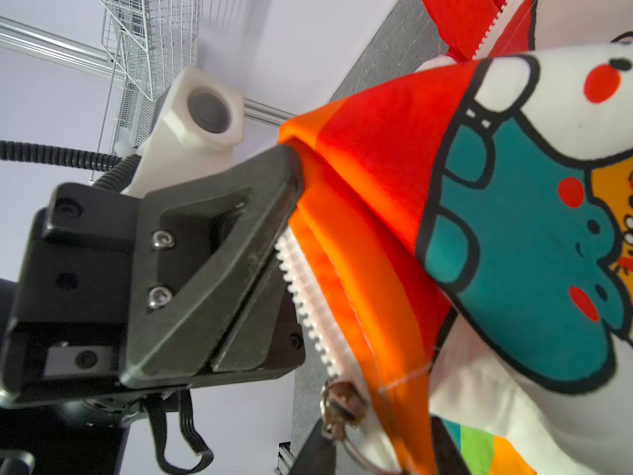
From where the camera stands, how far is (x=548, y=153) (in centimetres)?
8.9

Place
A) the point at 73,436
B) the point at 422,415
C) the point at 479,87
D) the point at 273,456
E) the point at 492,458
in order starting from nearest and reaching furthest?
the point at 422,415 < the point at 479,87 < the point at 73,436 < the point at 492,458 < the point at 273,456

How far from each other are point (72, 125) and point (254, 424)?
2.231 feet

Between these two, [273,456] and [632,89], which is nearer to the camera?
[632,89]

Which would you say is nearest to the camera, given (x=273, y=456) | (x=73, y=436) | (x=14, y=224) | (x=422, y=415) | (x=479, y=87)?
(x=422, y=415)

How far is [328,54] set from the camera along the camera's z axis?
67.3 centimetres

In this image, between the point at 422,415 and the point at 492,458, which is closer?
the point at 422,415

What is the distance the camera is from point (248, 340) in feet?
0.413

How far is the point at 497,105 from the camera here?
0.088m

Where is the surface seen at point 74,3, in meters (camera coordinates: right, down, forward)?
(-0.401, -0.374, 0.667)

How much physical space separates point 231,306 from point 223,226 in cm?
4.0

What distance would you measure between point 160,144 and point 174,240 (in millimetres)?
65

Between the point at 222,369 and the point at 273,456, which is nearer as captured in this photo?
the point at 222,369

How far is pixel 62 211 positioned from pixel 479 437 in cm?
29.4

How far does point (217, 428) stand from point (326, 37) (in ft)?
2.507

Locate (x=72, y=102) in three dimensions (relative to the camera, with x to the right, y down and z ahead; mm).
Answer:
(-469, -249, 768)

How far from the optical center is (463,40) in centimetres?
28.2

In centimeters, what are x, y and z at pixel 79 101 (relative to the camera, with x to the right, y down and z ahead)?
(-45.9, -25.2, 77.2)

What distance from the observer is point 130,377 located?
118mm

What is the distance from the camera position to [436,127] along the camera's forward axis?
8.8 cm

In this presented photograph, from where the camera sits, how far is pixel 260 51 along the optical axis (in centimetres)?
70.8

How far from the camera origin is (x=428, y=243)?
77 millimetres

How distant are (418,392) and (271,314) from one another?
0.065 metres
